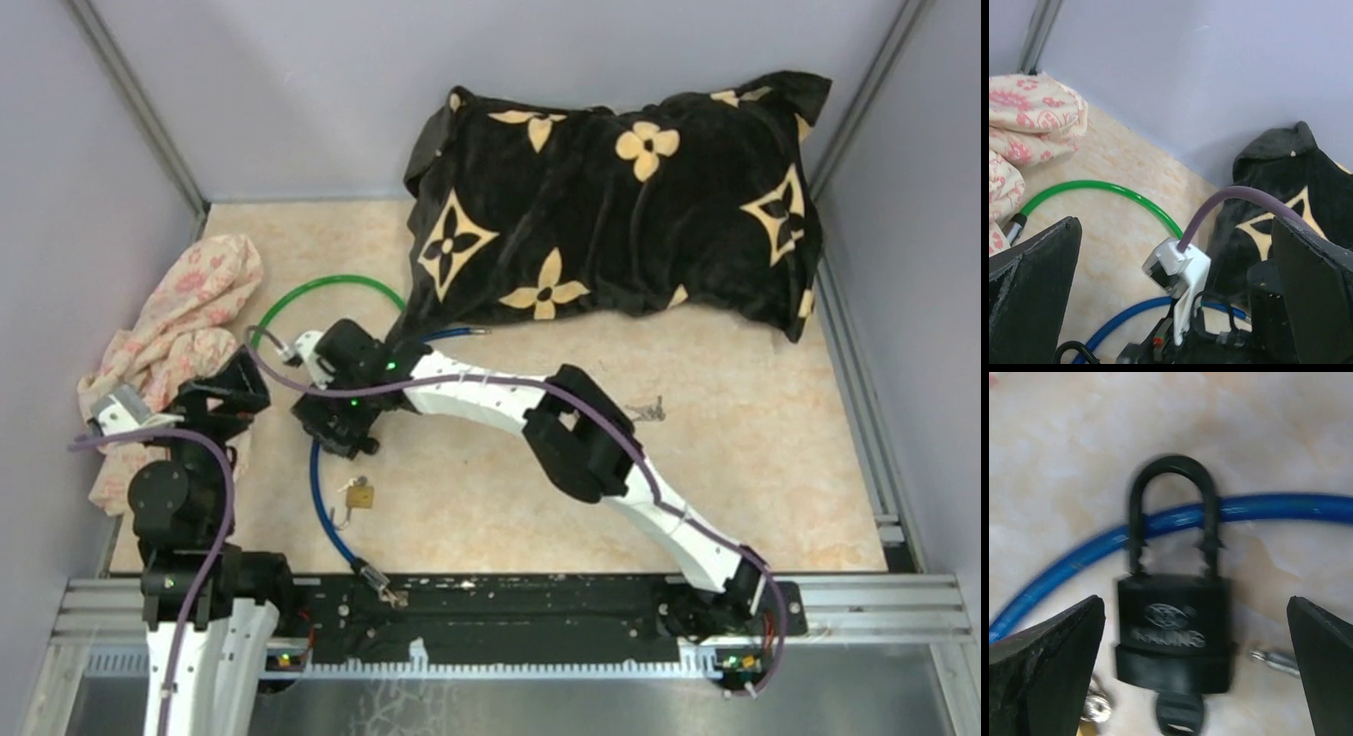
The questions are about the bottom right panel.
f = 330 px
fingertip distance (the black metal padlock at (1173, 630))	2.0 cm
